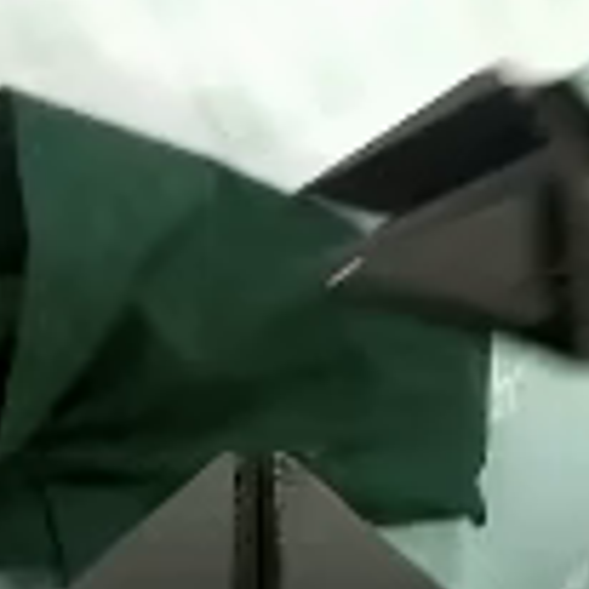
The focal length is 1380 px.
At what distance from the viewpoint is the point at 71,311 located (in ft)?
1.575

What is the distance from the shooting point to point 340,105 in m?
0.717

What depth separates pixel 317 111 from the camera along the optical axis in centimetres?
70.4

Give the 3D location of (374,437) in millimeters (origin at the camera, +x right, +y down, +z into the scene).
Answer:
(36, 65, 623)

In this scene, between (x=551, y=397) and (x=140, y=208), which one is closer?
(x=140, y=208)

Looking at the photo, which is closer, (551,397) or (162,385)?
(162,385)

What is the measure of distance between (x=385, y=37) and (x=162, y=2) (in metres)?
0.148

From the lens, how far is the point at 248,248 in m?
0.568

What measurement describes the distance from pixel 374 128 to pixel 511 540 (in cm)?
22.6

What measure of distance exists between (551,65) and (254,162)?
263 mm

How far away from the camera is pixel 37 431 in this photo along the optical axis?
52.2 cm

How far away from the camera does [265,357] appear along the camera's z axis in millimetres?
572

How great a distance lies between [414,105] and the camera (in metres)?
0.753

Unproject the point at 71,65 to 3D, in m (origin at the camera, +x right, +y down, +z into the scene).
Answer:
(-0.100, -0.102, 0.613)

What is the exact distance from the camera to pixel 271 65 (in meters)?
0.692

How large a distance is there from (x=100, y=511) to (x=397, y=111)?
11.94 inches

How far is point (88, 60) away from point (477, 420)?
25.1 cm

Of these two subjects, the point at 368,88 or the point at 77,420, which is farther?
the point at 368,88

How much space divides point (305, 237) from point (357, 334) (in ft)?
0.162

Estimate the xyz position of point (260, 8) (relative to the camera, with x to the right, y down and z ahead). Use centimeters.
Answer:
(-1.7, -14.6, 69.9)

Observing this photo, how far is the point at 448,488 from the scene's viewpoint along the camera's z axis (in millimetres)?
652
